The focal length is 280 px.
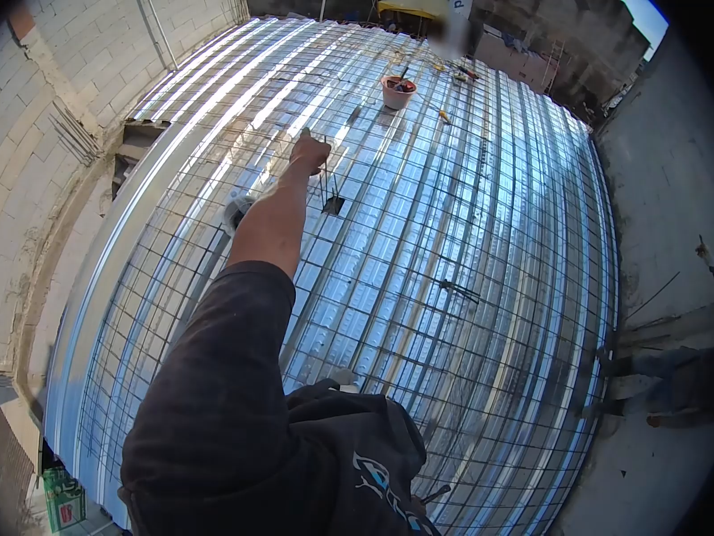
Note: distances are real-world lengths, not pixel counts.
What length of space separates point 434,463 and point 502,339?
0.789m

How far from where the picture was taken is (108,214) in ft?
4.771

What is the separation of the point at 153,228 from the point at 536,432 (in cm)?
282.0

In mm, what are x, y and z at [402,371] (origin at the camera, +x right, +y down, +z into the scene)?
(232, 514, 1290)

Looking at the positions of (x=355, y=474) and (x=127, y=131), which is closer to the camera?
(x=355, y=474)

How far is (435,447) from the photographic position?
116.3cm

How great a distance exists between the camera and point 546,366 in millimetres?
1333

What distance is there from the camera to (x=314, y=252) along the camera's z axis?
4.810ft

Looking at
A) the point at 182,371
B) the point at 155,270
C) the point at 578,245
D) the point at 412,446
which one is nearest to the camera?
the point at 182,371

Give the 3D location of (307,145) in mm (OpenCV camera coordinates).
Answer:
(-93, -239, 489)

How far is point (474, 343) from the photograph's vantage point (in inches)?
52.51

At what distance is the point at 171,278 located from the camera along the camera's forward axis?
4.459 feet

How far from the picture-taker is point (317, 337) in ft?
4.416

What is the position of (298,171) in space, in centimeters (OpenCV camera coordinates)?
(-9.2, -15.6, 41.4)

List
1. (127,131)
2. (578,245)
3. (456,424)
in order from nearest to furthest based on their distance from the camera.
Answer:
1. (456,424)
2. (578,245)
3. (127,131)

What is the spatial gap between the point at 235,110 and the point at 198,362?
7.651ft

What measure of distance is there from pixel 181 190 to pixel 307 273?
1093mm

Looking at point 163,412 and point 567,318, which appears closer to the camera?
point 163,412

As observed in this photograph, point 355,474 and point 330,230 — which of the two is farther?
point 330,230

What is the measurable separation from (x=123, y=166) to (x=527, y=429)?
159.36 inches

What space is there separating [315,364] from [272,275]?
115.3 cm

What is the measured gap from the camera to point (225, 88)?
6.200 ft

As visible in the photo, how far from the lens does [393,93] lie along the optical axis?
169.8cm
